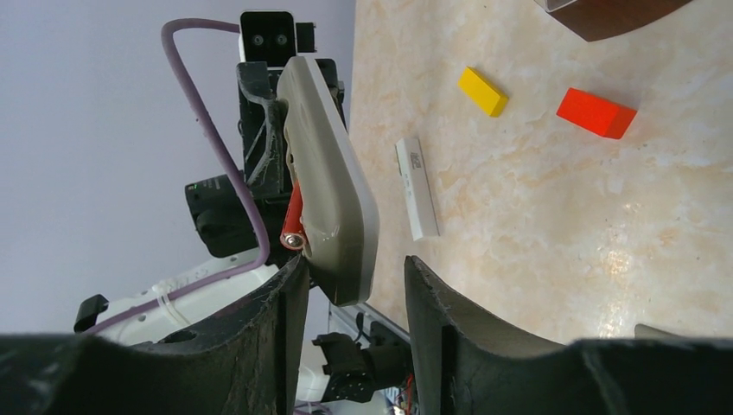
If this photo were flipped vertically, top to bottom, would the yellow block @ [487, 95] be on the left or right side of the red battery @ [294, 239]? -> right
Suppose we store range-from-camera for the red battery @ [294, 239] and the yellow block @ [487, 95]. Which gets the maximum of the two ranges, the yellow block @ [487, 95] or the red battery @ [294, 239]? -> the yellow block
Tallying items from right to left across the image, does the red battery @ [294, 239] get tallied before the little red block @ [594, 112]? -> no
To push the yellow block @ [487, 95] off the farther of the photo's left and right edges, which side of it do I poke, right or left? -> right
If this were one lens of a stereo pair, which would show the larger disparity between left and right images: the red battery @ [294, 239] or the little red block @ [594, 112]? -> the red battery
Sliding the little red block @ [594, 112] straight sideways out of the frame, which way is the longer trip, right or left? -> left
